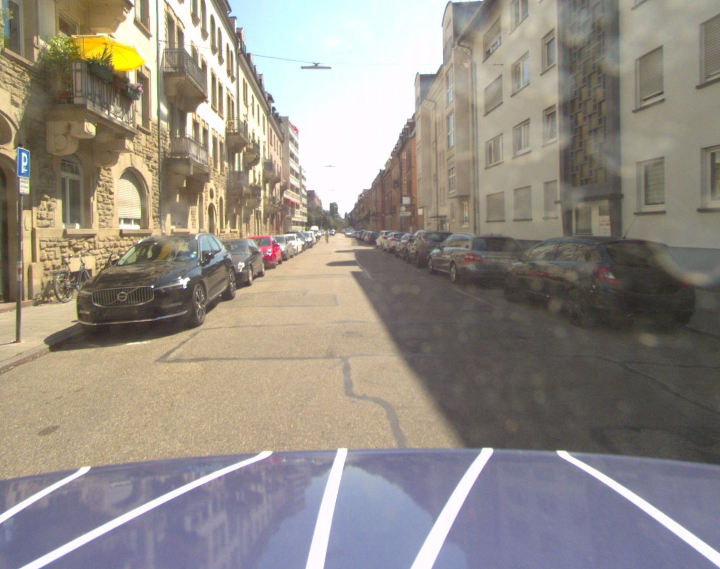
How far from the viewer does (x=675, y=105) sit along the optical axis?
33.6 feet

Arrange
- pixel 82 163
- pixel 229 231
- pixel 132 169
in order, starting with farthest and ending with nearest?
pixel 229 231 > pixel 132 169 > pixel 82 163

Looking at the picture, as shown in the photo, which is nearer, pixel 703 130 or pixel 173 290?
pixel 173 290

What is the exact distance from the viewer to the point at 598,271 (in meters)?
6.73

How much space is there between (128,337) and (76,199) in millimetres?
6407

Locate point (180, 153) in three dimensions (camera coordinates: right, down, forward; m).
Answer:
(-7.35, -5.32, 16.64)

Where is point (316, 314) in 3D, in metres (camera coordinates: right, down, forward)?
(-0.91, 0.58, 8.61)

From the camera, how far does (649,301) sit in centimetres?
669

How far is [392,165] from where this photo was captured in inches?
2633

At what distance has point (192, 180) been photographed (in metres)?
19.4

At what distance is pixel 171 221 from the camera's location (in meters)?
17.6

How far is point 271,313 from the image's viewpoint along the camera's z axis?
8839 mm

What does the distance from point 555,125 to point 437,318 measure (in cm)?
1221

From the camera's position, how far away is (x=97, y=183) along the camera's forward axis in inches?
459

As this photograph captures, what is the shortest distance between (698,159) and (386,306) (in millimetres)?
7849

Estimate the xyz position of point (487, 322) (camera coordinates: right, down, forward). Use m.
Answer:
(2.22, 0.64, 7.81)

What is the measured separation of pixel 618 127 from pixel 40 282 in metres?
15.4

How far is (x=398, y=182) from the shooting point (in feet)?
192

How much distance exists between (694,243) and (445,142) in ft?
75.1

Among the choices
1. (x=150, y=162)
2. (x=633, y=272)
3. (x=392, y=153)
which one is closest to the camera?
(x=633, y=272)

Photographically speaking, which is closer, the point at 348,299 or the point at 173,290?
the point at 173,290

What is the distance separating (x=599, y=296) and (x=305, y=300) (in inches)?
238
